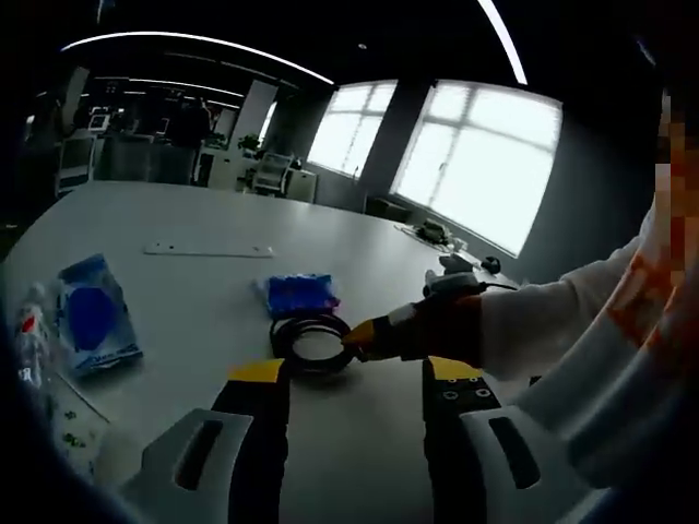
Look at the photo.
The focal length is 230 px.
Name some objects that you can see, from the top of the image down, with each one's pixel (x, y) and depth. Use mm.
- office chair: [271, 175], 2952 mm
- blue plastic packet: [286, 296], 355 mm
- black cable coil: [284, 333], 283 mm

